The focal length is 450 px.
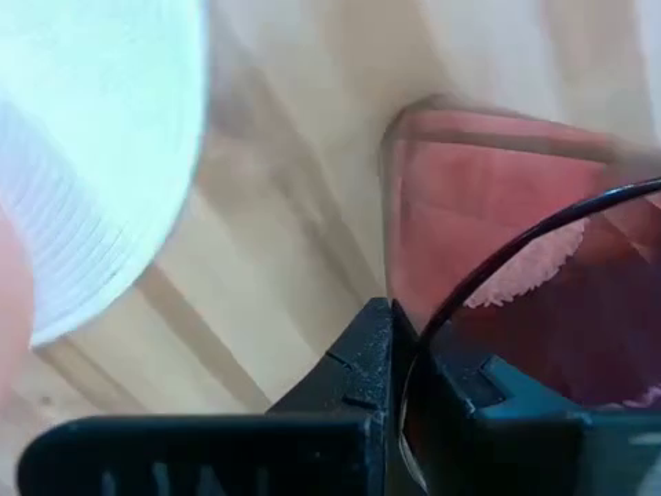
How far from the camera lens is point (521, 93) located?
0.692 ft

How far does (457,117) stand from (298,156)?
8.1 cm

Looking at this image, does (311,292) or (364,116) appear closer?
(364,116)

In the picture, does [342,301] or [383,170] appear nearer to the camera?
[383,170]

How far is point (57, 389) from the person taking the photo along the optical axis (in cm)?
28.7

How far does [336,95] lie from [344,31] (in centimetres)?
2.8

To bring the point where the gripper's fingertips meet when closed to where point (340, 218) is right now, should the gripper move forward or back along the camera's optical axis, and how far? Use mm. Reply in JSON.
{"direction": "forward", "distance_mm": 131}

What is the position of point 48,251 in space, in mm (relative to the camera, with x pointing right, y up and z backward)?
(-147, -2, -244)

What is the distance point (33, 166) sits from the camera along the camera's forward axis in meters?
0.22

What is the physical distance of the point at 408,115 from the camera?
215 millimetres

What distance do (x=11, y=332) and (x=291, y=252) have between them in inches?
6.61

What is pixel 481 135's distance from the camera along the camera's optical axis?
21.7cm

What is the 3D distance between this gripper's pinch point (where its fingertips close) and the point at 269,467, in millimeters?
77

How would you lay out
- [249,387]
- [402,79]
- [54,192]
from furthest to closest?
1. [249,387]
2. [54,192]
3. [402,79]

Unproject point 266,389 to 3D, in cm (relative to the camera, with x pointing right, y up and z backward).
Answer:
(-4.0, -9.1, -28.9)

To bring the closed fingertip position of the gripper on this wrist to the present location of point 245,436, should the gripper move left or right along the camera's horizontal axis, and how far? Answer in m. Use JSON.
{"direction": "left", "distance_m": 0.025}

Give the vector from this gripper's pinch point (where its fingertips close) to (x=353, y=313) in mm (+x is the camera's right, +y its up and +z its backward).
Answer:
(-4, -20, -157)

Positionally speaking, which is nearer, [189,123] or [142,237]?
[189,123]

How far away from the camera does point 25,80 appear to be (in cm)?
20.7

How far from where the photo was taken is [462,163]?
0.22 metres

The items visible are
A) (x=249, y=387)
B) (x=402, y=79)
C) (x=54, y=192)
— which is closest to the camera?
(x=402, y=79)

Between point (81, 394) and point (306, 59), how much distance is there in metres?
0.24

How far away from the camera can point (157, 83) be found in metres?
0.21

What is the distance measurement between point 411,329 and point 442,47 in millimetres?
162

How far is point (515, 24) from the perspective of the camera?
0.20 m

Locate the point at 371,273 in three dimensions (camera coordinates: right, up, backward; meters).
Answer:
(0.024, -0.014, -0.253)

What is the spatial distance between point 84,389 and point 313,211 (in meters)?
0.19
